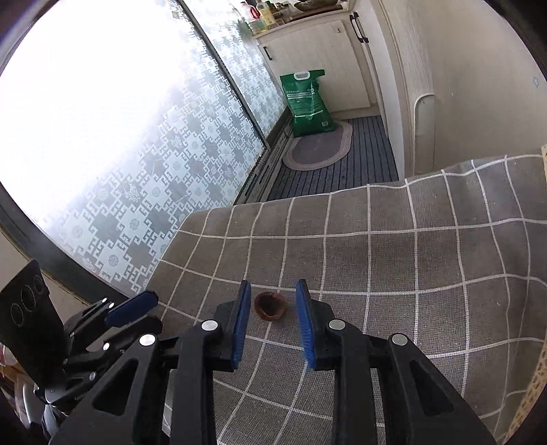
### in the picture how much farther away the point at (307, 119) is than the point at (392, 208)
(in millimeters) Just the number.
994

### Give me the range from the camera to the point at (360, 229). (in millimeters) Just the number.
134

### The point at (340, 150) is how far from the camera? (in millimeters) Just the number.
986

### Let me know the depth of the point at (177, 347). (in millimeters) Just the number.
65

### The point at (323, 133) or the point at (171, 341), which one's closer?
point at (171, 341)

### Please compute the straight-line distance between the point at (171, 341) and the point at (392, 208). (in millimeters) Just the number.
150

